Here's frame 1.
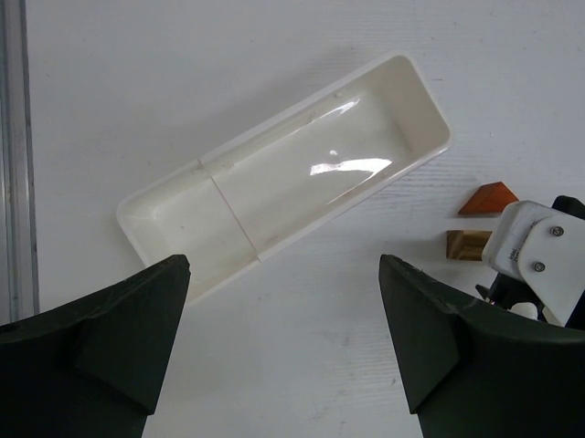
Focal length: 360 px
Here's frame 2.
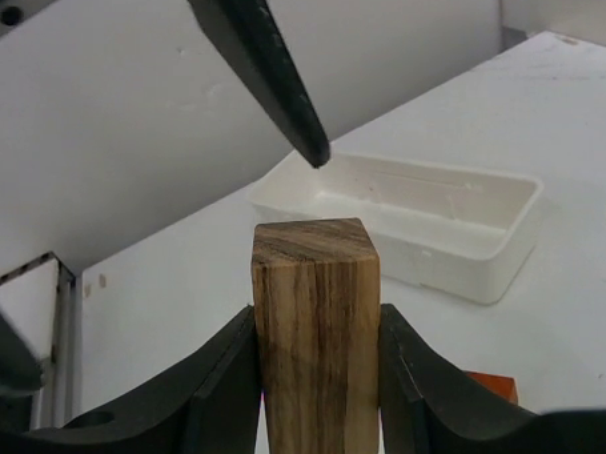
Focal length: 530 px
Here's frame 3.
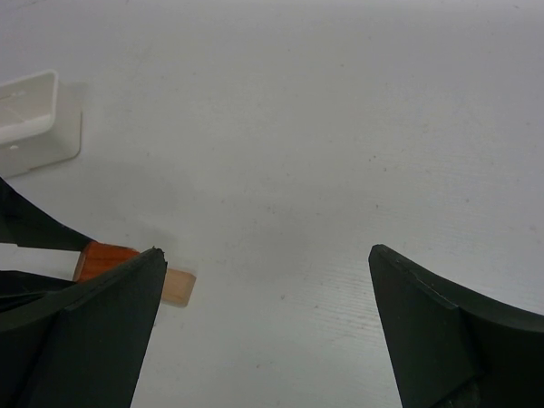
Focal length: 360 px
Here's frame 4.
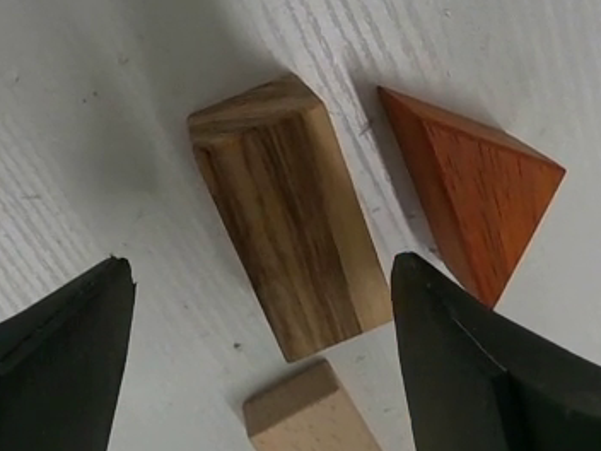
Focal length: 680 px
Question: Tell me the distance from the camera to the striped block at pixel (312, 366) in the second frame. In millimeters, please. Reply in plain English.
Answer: Looks like 131 mm.

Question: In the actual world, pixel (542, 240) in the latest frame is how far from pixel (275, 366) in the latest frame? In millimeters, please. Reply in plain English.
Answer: Around 88 mm.

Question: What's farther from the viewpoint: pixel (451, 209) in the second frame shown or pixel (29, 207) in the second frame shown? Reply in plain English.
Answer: Farther: pixel (29, 207) in the second frame shown

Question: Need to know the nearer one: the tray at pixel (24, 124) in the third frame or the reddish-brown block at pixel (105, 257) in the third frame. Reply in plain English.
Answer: the reddish-brown block

